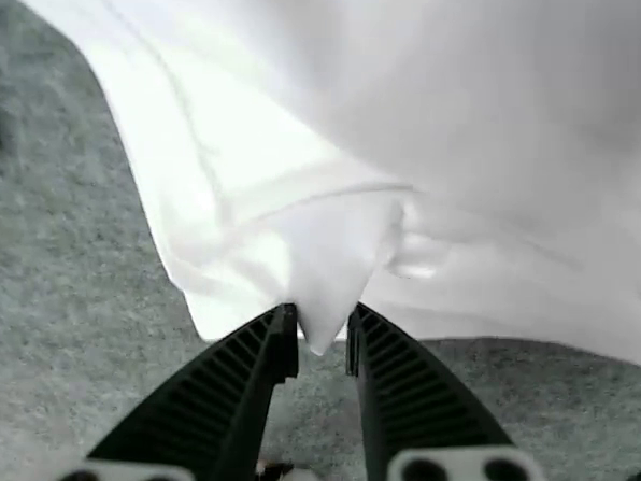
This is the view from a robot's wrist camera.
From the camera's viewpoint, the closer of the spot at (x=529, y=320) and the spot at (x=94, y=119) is the spot at (x=94, y=119).
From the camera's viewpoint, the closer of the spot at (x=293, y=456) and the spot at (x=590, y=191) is the spot at (x=590, y=191).
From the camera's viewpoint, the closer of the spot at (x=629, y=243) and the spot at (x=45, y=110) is the spot at (x=45, y=110).
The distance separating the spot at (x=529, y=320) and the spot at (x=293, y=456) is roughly fourteen centimetres.
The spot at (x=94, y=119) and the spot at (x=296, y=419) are sixteen centimetres apart.
